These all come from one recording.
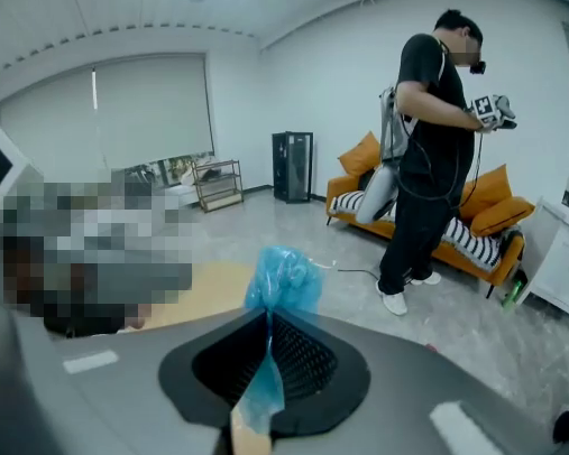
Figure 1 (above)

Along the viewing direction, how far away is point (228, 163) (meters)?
Approx. 2.41 m
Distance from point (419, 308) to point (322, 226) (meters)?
Approx. 1.22 m
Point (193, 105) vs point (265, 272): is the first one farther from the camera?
Yes
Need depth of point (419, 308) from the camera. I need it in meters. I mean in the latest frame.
Approx. 0.88 m
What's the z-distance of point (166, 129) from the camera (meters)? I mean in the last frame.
Approx. 2.02 m
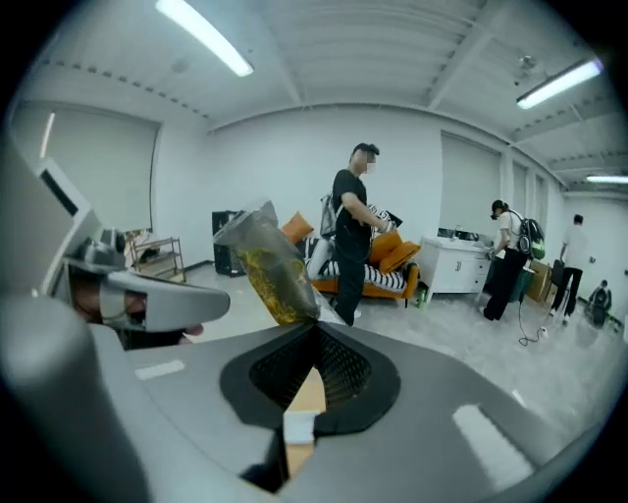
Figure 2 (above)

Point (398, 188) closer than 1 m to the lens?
No
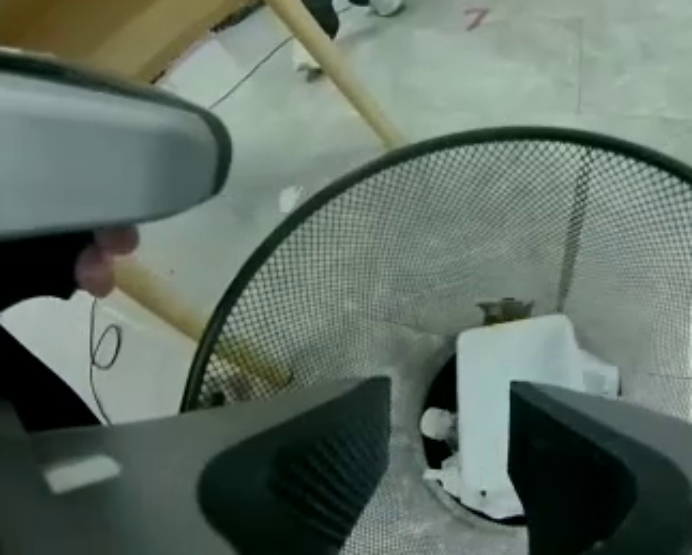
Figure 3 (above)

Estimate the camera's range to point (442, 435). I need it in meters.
Approx. 0.30 m
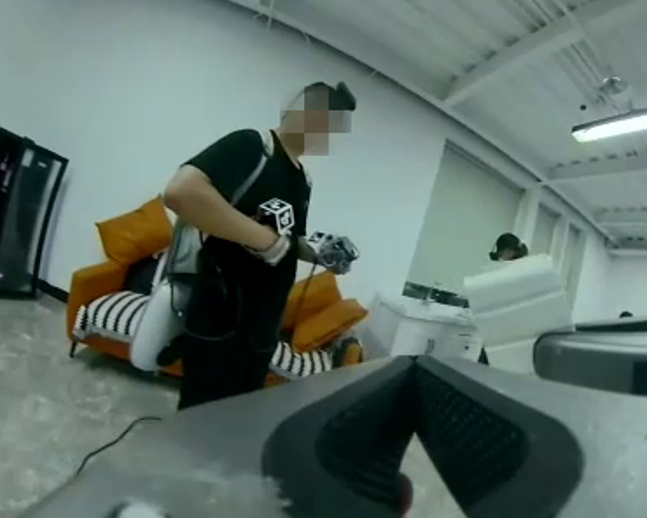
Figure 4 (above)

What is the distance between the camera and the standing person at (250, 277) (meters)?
Approx. 0.85 m
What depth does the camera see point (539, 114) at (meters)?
Approx. 1.68 m
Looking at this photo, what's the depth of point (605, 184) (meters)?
Approx. 2.05 m
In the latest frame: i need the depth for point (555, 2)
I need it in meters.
Approx. 0.70 m
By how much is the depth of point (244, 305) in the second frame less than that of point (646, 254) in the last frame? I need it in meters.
0.90 m
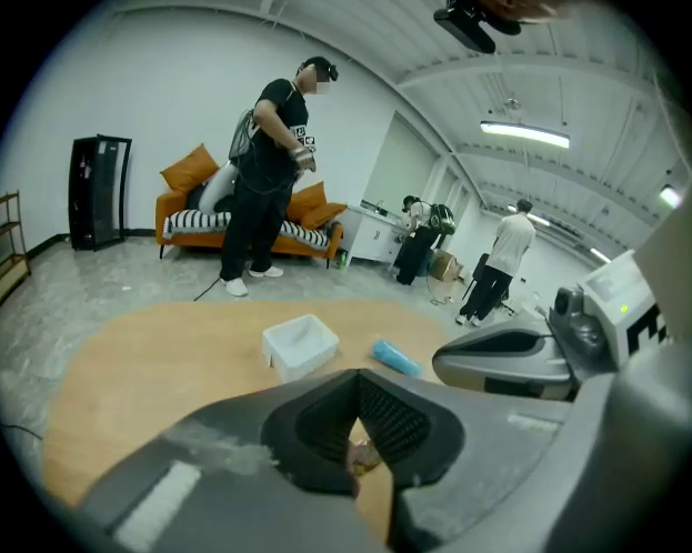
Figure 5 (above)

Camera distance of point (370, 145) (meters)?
Approx. 2.02 m
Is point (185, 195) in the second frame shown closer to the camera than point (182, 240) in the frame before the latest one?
No
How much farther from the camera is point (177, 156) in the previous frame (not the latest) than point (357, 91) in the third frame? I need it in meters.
1.43 m
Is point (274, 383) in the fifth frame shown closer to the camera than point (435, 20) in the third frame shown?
Yes
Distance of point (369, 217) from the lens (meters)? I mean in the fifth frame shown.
Approx. 2.04 m
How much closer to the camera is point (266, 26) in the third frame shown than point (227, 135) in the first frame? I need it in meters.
0.93 m
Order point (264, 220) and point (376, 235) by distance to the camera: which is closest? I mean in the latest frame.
Point (264, 220)
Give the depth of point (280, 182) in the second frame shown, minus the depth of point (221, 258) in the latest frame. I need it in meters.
1.13 m
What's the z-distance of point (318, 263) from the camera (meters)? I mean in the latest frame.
Approx. 2.04 m
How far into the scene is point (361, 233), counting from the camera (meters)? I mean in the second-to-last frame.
Approx. 2.21 m
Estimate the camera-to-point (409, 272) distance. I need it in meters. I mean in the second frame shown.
Approx. 1.41 m
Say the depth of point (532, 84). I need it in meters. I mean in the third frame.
Approx. 0.45 m
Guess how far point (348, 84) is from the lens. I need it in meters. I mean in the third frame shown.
Approx. 0.42 m
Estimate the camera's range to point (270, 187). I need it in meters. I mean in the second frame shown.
Approx. 2.15 m
